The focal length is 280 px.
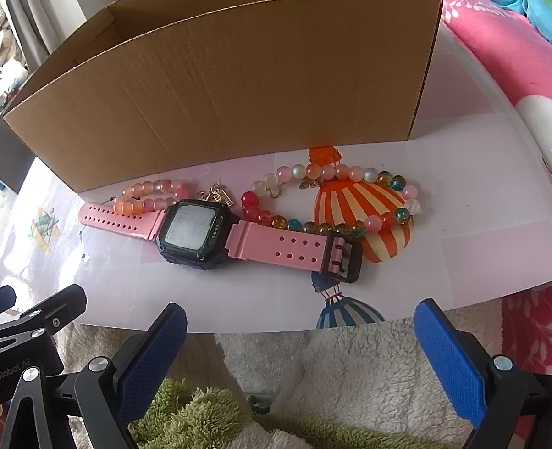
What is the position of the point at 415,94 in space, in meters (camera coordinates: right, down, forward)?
(0.089, -0.086, 0.154)

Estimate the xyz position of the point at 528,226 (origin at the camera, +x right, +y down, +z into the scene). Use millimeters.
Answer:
(180, 1, 142)

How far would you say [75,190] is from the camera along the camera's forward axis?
23.0cm

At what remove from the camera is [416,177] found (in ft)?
0.58

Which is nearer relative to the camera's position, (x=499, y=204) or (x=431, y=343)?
(x=431, y=343)

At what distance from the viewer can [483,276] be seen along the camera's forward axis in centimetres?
13.7

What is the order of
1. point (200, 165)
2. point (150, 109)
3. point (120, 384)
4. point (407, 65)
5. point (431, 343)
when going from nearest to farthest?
1. point (120, 384)
2. point (431, 343)
3. point (407, 65)
4. point (150, 109)
5. point (200, 165)

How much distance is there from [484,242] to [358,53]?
0.14m

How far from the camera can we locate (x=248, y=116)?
0.18 metres

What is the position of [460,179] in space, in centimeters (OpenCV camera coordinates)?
(13.1, -3.3, 17.0)

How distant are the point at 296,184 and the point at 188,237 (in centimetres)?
7.9

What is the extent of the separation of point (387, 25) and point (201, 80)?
0.358 feet

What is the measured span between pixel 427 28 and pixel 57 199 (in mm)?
351

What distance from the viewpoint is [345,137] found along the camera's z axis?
0.635 ft

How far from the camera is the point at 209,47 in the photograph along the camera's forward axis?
5.04 inches

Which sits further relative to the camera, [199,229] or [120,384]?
[199,229]

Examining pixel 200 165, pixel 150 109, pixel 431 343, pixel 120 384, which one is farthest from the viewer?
pixel 200 165

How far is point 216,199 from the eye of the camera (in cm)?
19.5

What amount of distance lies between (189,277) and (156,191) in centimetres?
8.1

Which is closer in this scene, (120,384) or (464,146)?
(120,384)

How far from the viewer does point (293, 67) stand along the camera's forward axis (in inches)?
5.61

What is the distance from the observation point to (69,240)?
0.21 metres

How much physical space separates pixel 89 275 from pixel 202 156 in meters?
0.13
